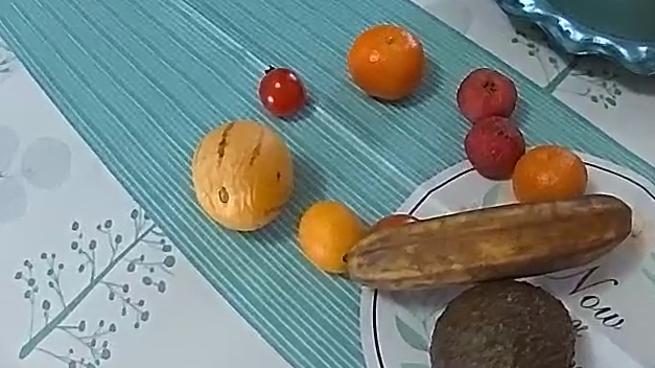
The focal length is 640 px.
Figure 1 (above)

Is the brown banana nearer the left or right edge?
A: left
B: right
B
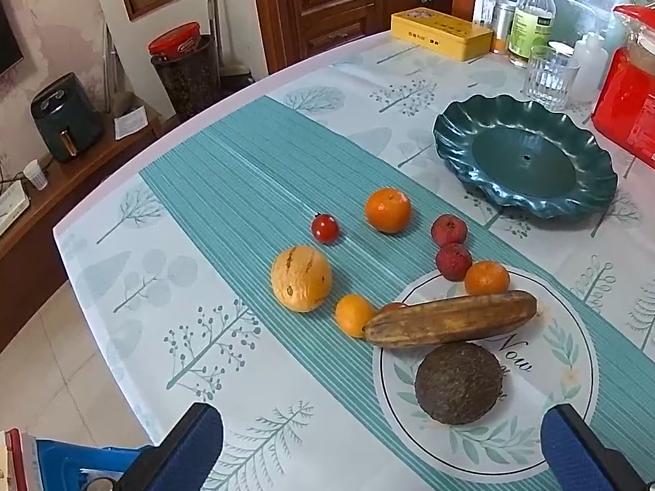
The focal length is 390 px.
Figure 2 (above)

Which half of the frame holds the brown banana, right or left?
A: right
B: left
A
